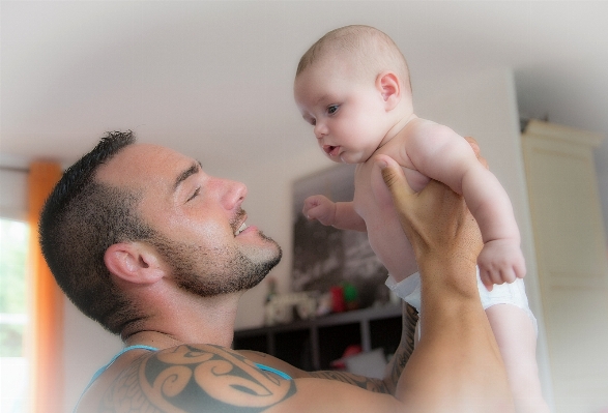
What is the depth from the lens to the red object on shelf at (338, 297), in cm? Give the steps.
Edges: (336, 285), (338, 312)
True span parallel to the image plane: about 13.2 cm
Span in the image = sqrt((338 - 336)^2 + (312 - 285)^2) = 27 px
Focal length: about 570 px
Depth = focal length * true span / span in the image = 570 * 13.2 / 27 = 278.7 cm
